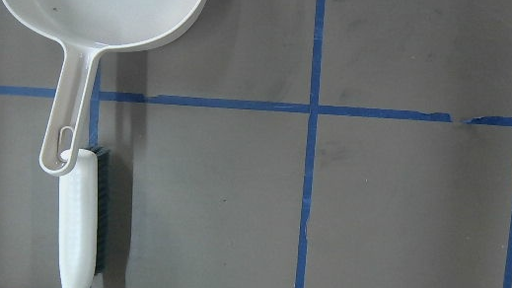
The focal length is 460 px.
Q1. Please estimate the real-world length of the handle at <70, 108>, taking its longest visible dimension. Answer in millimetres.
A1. About 124 mm

